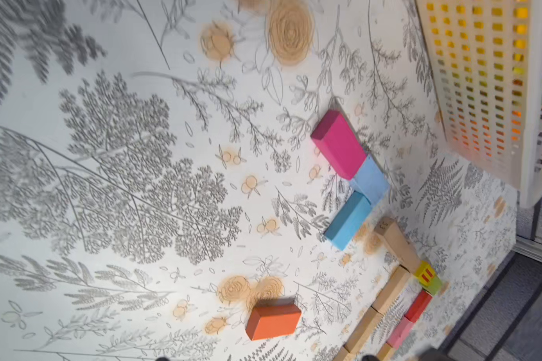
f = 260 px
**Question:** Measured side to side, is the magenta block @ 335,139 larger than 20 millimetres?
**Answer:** yes

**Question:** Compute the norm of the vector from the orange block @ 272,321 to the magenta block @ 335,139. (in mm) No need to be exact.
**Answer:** 181 millimetres

